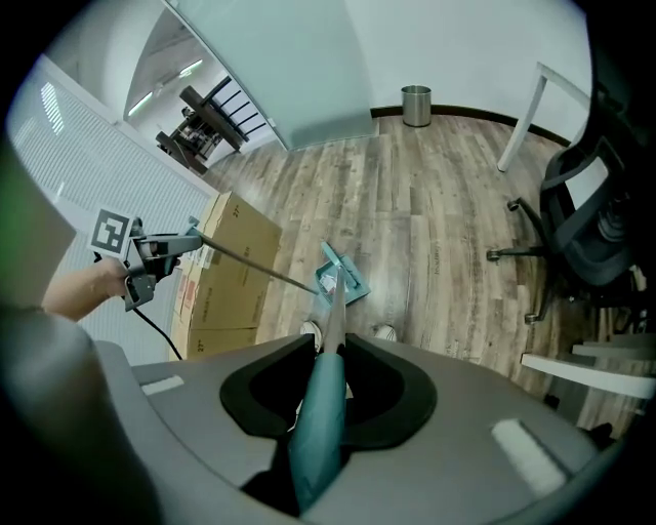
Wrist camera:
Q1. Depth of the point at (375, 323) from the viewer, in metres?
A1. 0.689 metres.

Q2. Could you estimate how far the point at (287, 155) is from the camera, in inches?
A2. 55.0 inches.

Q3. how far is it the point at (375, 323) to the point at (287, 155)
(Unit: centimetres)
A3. 168.5 centimetres.

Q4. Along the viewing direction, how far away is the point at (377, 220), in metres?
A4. 0.841 metres.

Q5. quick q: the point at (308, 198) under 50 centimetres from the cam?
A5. No.

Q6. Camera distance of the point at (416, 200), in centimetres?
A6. 79.3 centimetres.

